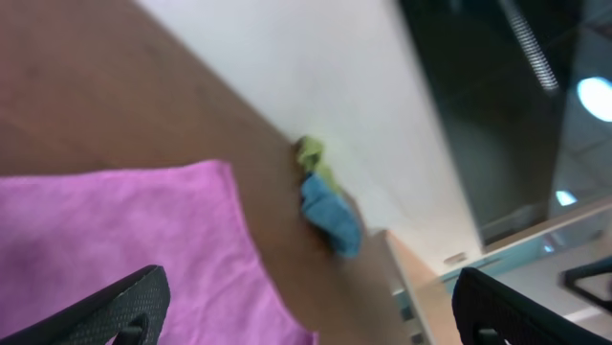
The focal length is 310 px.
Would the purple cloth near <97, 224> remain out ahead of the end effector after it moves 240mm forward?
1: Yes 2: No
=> 2
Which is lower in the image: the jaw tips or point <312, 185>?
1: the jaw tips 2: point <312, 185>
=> 1
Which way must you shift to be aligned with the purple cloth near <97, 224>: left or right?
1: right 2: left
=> 2
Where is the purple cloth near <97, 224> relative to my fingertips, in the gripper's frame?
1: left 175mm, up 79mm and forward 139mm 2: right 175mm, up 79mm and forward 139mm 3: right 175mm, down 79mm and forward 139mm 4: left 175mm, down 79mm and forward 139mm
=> 4
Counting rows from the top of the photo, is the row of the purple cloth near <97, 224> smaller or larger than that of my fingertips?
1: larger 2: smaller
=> 2
